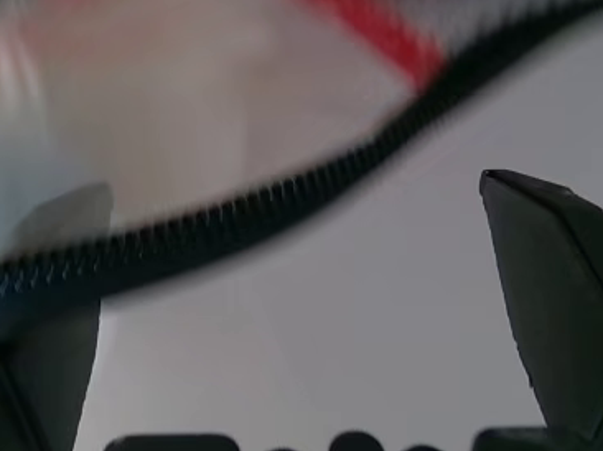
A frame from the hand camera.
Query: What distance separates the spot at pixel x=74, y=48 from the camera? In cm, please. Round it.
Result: 22 centimetres
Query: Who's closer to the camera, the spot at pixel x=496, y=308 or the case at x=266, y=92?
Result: The spot at pixel x=496, y=308
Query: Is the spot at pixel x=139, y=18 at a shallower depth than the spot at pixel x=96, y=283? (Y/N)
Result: N
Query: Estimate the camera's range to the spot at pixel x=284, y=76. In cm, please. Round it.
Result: 21 centimetres
